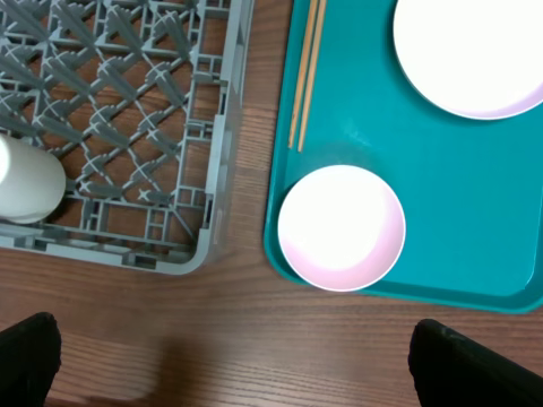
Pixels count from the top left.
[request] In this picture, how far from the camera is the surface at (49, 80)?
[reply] Approx. 14.8 inches
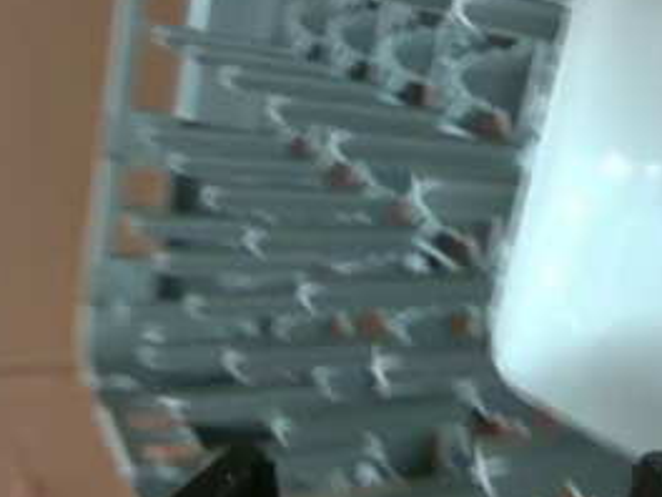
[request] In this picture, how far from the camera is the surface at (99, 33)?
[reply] Approx. 22.2 inches
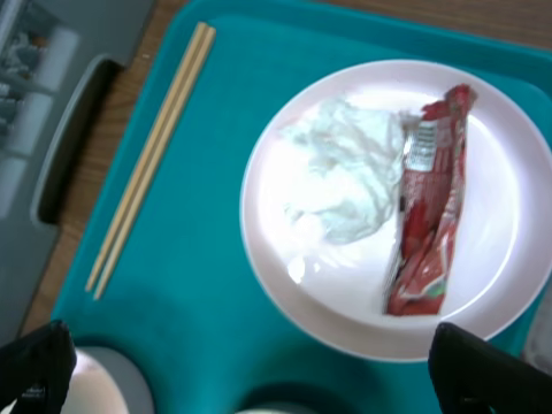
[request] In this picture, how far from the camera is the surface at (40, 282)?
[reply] Approx. 12.6 inches
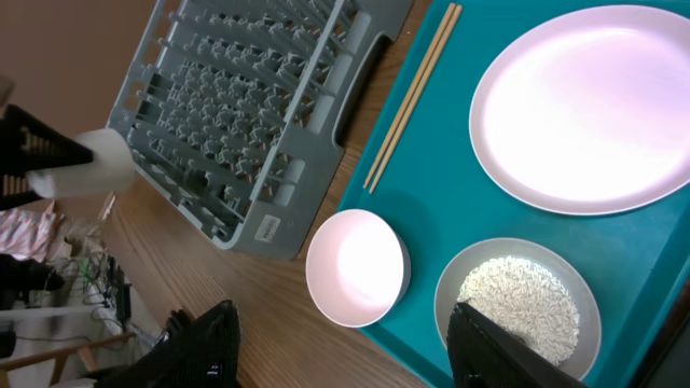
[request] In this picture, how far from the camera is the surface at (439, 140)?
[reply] Approx. 15.3 inches
